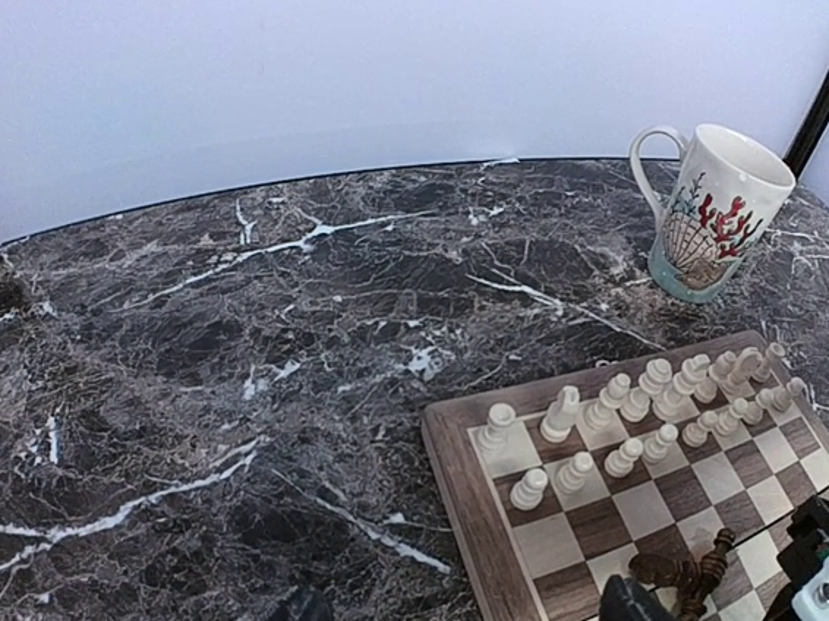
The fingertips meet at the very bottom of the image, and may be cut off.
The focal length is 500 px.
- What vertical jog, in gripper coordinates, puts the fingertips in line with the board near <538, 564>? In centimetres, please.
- Down 11.0 cm.
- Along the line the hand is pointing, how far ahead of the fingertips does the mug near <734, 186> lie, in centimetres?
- 27.8 cm.
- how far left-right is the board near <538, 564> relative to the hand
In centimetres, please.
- Right 3.8 cm.
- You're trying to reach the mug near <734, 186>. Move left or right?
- Right.
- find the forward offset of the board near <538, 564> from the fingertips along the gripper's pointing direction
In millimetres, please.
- 107 mm.
